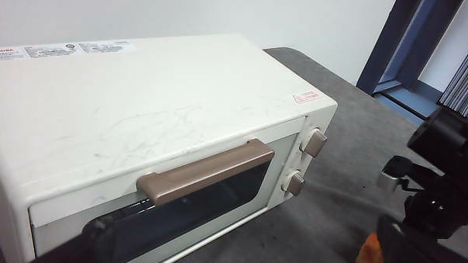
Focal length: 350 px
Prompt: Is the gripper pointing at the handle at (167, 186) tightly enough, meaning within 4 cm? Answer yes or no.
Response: no

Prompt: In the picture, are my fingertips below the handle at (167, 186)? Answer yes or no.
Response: yes

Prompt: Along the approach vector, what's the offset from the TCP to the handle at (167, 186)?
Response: 143 mm

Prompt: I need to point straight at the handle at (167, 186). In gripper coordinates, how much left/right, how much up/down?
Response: left 65 mm, down 59 mm

